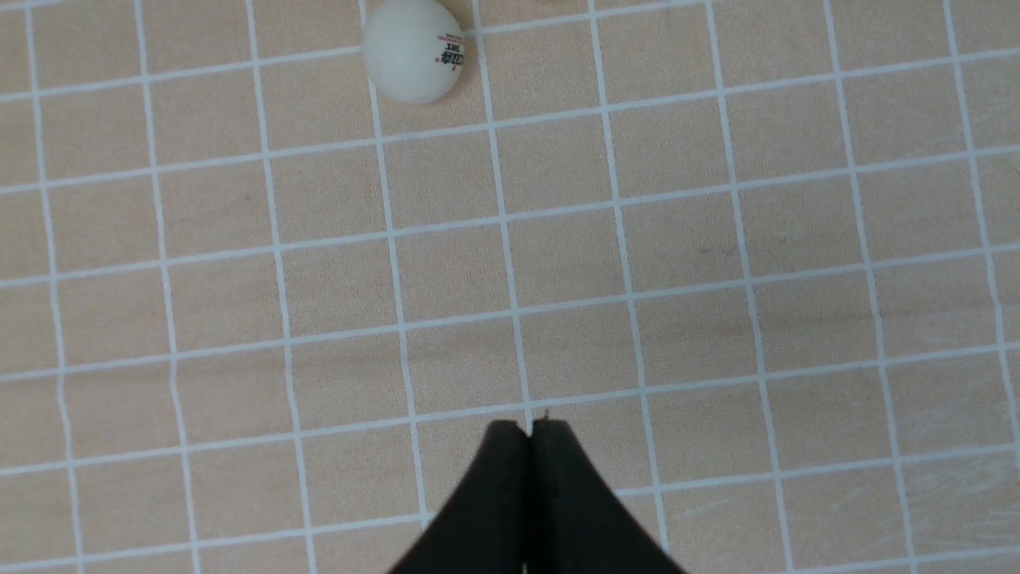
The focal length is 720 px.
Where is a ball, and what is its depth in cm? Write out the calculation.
Position in the image: (412, 41)
Endpoints: (361, 52), (464, 52)
Size in the image = 464 − 361 = 103 px
Physical size ≈ 3.9 cm
Depth = focal length × physical size / size in the image = 720 × 3.9 / 103 = 27.3 cm
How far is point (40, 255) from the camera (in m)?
0.30
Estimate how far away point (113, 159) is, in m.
0.31
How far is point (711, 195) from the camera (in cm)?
29.7
